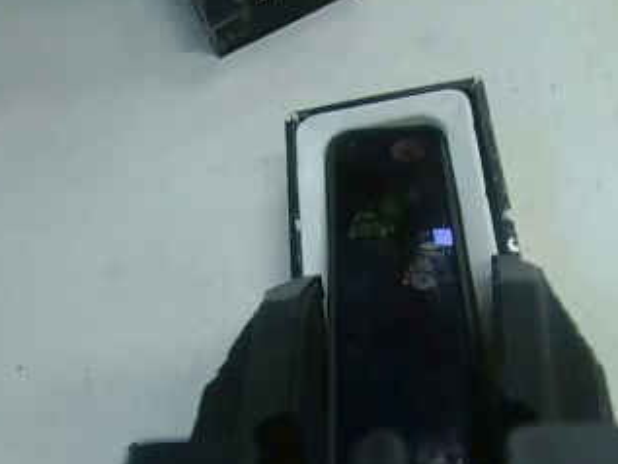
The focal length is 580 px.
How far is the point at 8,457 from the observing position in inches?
5.93

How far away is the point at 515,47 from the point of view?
6.46 inches

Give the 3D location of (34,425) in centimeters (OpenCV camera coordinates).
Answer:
(-6.9, 4.9, 15.2)

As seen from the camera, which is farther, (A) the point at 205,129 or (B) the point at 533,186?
(A) the point at 205,129

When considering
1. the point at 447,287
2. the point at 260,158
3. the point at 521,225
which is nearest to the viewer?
the point at 447,287

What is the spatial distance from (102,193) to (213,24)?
0.192 feet

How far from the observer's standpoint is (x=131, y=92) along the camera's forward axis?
0.195 meters

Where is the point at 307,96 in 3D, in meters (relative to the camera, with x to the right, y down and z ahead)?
(0.000, -0.039, 0.176)

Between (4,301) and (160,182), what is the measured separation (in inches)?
2.10

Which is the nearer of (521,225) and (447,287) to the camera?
(447,287)

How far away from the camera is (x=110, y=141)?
188 mm

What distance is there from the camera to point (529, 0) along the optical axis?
17.0 centimetres

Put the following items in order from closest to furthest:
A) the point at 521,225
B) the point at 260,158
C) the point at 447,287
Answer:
1. the point at 447,287
2. the point at 521,225
3. the point at 260,158

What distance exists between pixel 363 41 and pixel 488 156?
0.071m

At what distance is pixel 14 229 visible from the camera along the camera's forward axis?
7.20 inches

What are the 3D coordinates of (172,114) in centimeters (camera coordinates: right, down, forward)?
(-4.0, -3.4, 18.6)

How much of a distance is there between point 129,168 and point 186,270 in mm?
40

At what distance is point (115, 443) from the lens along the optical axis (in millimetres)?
144

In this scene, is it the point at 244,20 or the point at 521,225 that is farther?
the point at 244,20

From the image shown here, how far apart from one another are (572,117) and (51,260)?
0.148m

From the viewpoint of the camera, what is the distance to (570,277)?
5.12 inches

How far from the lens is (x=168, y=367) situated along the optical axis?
149 millimetres

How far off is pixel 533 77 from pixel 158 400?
13.0cm
